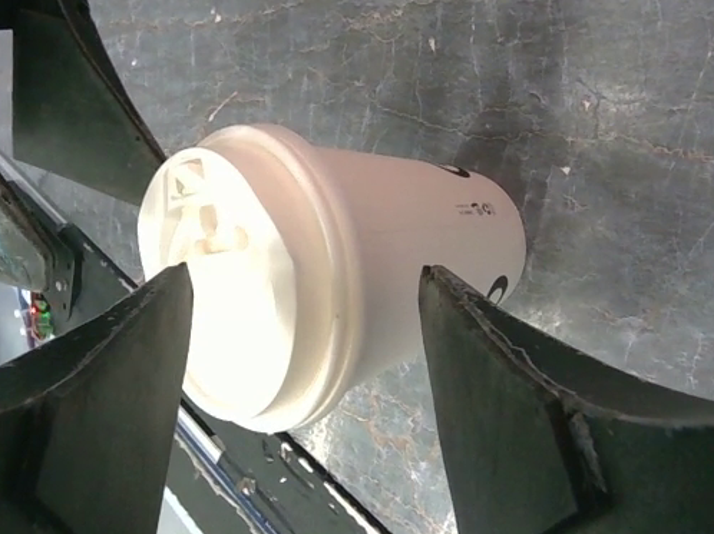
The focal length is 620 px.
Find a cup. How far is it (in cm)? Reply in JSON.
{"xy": [307, 226], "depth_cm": 15.3}
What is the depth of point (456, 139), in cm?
25.8
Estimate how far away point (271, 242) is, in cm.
15.1
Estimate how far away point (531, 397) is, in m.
0.07
